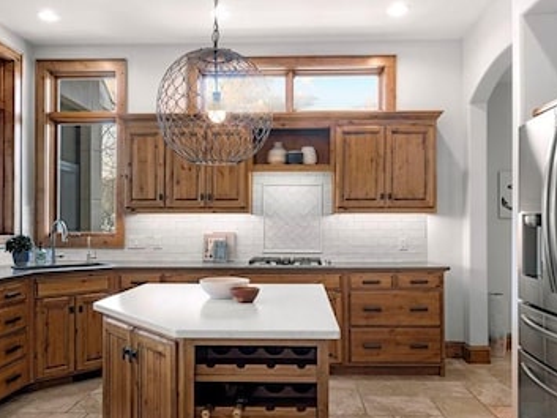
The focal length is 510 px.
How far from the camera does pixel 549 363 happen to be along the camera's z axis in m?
2.38

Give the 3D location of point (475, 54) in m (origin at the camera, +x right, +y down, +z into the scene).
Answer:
(1.82, -1.43, 4.66)

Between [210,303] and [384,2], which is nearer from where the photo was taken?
[210,303]

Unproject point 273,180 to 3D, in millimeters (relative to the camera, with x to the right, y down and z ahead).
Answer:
(-43, -290, 5189)

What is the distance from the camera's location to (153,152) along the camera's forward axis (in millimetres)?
4979

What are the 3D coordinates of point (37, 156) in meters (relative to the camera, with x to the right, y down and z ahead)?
(-2.46, -0.53, 5.24)

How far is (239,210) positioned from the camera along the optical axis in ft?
16.3

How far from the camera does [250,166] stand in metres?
4.94

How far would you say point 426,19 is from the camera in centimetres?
459

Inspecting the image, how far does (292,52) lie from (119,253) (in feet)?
8.91

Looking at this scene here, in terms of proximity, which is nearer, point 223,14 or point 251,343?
point 251,343

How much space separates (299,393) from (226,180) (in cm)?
318

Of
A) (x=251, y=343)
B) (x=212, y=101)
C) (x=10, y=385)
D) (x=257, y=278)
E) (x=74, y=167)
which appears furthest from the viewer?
(x=74, y=167)

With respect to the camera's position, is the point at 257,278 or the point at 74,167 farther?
the point at 74,167

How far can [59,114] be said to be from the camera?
17.4 ft

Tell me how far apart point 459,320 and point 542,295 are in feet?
9.08

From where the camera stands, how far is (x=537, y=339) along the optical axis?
2.51 metres

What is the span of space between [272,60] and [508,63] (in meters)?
2.23

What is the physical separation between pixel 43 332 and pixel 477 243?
3949 millimetres

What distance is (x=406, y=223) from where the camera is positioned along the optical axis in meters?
5.12

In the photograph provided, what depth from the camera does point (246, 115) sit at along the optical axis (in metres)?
2.54

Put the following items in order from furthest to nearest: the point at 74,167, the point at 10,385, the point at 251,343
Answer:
1. the point at 74,167
2. the point at 10,385
3. the point at 251,343

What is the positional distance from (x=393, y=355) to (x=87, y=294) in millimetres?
2734
